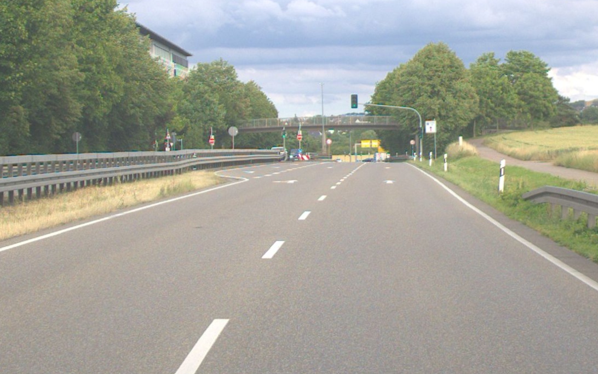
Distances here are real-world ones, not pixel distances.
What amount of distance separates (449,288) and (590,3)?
3433 millimetres

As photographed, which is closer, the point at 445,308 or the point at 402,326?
the point at 402,326

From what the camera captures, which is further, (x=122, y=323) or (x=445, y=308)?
(x=445, y=308)

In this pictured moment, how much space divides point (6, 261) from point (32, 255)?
1.20 metres

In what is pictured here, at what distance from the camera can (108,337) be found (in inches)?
557

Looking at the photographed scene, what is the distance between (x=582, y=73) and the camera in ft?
65.2

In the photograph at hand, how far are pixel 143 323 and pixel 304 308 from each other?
6.02 feet

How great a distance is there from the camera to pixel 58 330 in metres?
14.6

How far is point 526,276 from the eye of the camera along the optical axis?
20.2m

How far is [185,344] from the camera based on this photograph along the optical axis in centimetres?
1365

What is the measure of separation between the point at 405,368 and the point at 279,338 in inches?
80.4

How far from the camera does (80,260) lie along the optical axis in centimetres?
2257

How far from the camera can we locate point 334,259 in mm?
23046

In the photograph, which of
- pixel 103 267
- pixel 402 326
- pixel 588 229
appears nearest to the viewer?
pixel 402 326

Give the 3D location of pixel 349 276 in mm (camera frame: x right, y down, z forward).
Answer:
(545, 950, 20120)

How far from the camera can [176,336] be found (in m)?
14.2

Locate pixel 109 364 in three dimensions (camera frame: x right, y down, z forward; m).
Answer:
(-1.25, 1.16, 12.39)

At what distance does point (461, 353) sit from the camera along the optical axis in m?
13.2

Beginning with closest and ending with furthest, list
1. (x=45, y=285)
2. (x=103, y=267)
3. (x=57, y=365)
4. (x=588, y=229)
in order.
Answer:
(x=57, y=365) < (x=45, y=285) < (x=103, y=267) < (x=588, y=229)

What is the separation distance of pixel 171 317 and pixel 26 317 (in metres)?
1.19

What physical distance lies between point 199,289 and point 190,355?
5.40m

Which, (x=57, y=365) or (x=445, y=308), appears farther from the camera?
(x=445, y=308)

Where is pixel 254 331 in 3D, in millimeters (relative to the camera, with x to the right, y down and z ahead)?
(-345, 1114, 14636)
